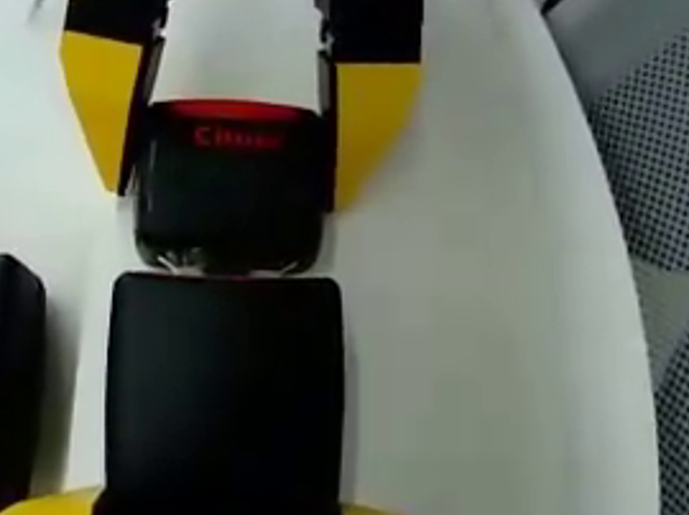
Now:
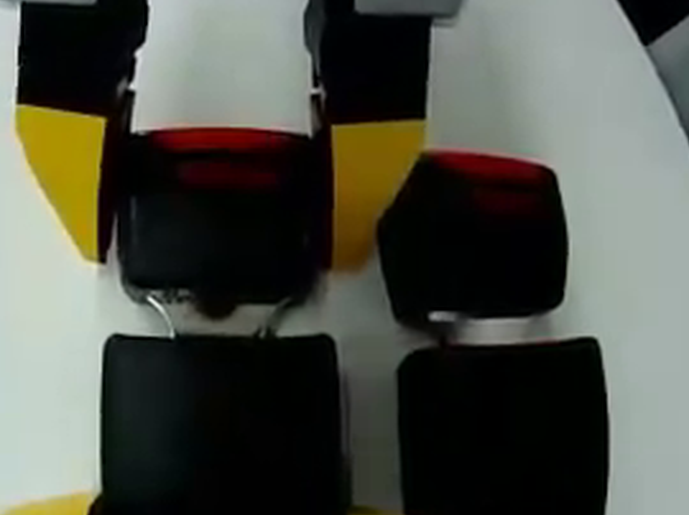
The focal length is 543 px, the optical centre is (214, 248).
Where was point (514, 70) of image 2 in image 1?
hidden
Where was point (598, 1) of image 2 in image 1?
out of view
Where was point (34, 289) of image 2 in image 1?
out of view
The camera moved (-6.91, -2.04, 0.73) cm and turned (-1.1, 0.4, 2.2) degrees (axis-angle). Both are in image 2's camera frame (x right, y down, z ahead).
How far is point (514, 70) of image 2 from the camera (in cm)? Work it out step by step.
Match in image 1: hidden, so can't triangulate
Depth ≈ 18.2 cm
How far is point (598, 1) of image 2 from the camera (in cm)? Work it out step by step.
Match in image 1: out of view, so can't triangulate
Depth ≈ 20.7 cm
